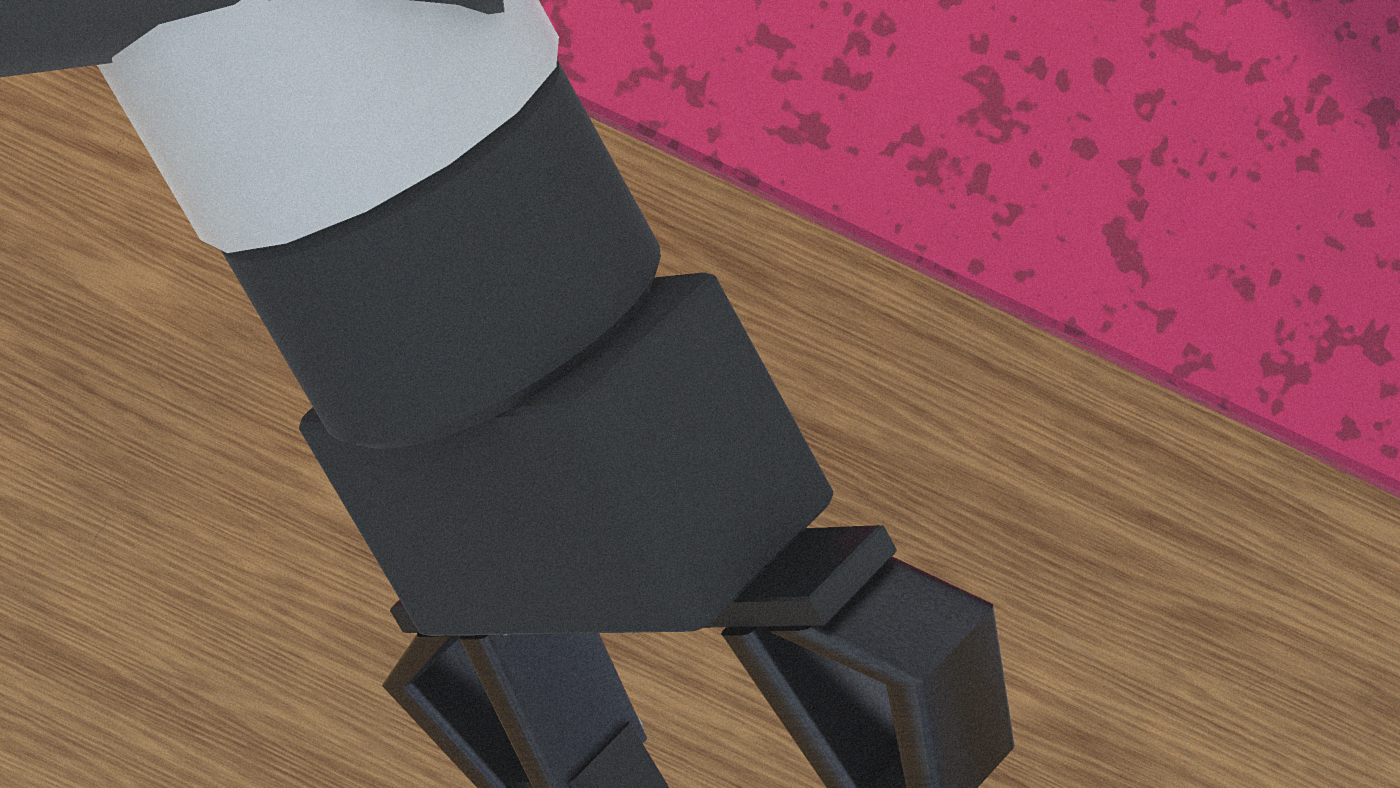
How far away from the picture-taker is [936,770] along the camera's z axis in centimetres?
78.0

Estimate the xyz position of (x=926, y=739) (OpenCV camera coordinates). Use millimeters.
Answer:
(37, 57, 775)

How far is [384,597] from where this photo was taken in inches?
77.03

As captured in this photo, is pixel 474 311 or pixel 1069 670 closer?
pixel 474 311

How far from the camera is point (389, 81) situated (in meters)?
0.75

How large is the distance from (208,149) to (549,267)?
5.9 cm

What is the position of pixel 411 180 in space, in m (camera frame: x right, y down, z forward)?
(-0.046, -0.034, 0.758)

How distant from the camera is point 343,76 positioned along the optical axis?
751mm

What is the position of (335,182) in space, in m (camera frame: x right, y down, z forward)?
(-0.059, -0.034, 0.756)

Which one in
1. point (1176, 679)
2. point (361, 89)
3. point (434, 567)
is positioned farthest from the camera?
point (1176, 679)

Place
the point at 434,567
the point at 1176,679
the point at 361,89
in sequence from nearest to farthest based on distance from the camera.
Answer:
the point at 361,89 → the point at 434,567 → the point at 1176,679

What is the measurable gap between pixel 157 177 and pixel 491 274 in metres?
1.21

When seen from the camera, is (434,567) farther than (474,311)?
Yes

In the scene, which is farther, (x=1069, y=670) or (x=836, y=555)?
(x=1069, y=670)

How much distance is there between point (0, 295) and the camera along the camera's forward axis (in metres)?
1.96

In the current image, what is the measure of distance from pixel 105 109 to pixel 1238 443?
1.614 feet

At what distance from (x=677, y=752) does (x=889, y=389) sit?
0.17 meters

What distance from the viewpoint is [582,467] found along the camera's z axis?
2.536 feet

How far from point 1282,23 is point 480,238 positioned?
0.39m

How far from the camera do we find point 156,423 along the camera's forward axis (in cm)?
195.8

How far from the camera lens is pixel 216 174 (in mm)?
764

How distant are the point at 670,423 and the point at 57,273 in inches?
47.70

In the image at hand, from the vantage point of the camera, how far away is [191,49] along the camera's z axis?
75.0 cm
